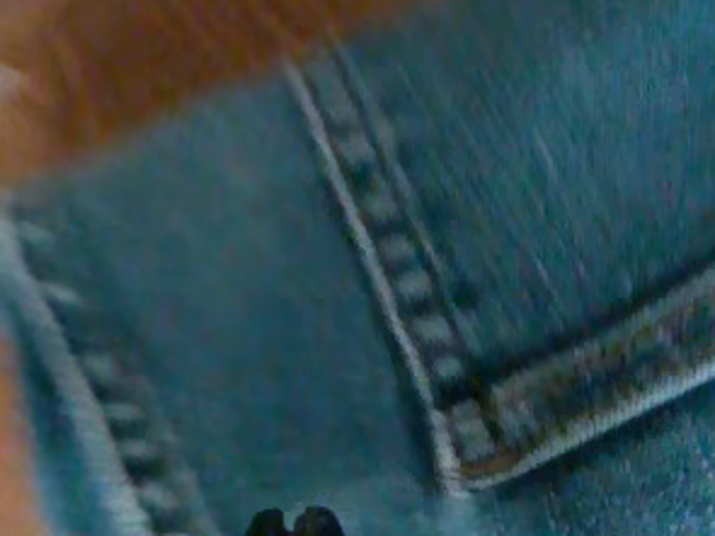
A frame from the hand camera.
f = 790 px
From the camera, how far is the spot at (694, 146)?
12 cm
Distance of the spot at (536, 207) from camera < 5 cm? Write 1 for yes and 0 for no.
0
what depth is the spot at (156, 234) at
13 cm
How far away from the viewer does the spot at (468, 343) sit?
12 cm
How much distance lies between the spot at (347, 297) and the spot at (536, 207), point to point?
3 cm
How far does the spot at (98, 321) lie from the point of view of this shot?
13 cm
